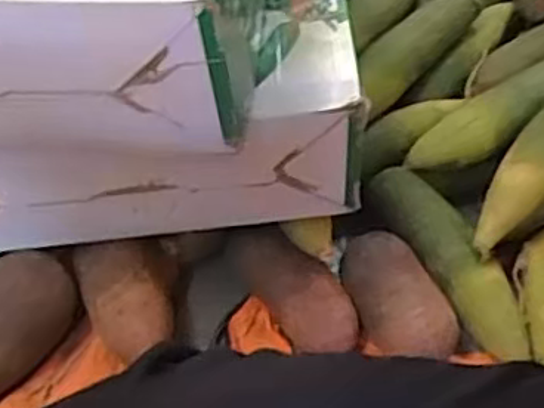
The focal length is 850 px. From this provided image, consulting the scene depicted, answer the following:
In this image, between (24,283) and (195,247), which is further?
(195,247)

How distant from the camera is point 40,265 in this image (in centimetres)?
70.0

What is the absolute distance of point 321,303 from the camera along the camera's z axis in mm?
715

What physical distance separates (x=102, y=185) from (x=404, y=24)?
14.93 inches

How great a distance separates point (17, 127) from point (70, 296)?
195 mm

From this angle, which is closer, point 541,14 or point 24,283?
point 24,283

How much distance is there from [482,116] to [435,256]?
0.470ft

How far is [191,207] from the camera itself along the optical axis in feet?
2.24

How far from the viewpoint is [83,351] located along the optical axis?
0.73m

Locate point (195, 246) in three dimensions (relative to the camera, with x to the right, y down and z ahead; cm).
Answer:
(-6.8, 3.8, 76.1)

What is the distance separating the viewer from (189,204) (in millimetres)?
678

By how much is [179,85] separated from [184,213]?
191mm

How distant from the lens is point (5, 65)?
0.51 m

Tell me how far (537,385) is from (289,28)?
390 mm

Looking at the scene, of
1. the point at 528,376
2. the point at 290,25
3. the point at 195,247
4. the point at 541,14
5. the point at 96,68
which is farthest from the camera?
the point at 541,14

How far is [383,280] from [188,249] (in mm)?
177

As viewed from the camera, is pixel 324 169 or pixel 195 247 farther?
pixel 195 247

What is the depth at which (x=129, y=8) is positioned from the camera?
0.47m

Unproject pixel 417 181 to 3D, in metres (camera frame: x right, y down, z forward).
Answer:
(0.135, -0.021, 0.783)

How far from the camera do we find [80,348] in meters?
0.73

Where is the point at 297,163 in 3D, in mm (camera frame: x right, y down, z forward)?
(20, -31, 648)

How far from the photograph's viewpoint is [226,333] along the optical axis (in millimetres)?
741

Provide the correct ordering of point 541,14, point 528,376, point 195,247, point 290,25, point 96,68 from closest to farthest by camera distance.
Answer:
point 528,376 → point 96,68 → point 290,25 → point 195,247 → point 541,14
